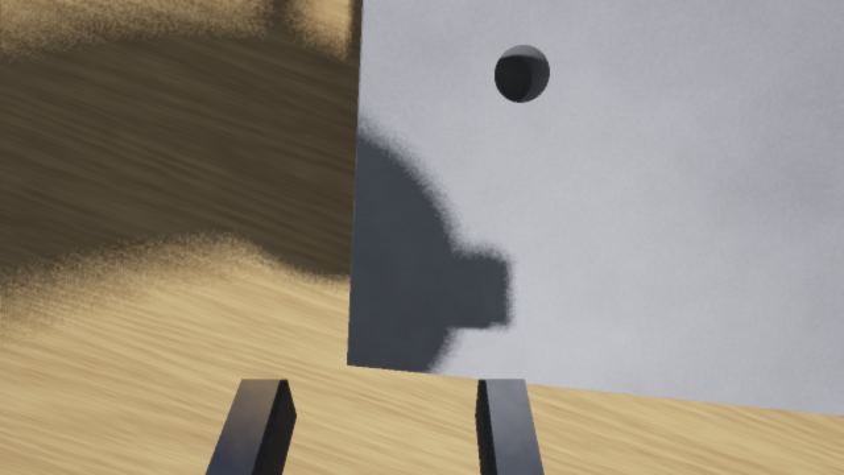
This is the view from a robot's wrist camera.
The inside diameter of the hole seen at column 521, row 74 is 1.4 centimetres.
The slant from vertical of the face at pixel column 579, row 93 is 90°.
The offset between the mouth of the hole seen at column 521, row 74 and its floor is 2.7 centimetres.
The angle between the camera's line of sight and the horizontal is 75°.
